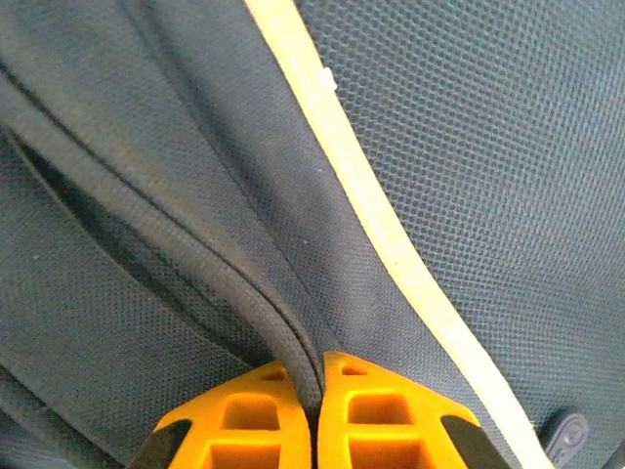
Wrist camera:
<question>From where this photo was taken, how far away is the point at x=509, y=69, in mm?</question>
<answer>94 mm.</answer>
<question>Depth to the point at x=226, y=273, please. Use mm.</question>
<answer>72 mm.</answer>
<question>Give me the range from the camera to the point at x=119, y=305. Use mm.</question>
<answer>87 mm.</answer>
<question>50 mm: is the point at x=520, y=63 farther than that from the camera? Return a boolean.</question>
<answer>True</answer>
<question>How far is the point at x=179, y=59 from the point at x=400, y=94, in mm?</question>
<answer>49 mm.</answer>
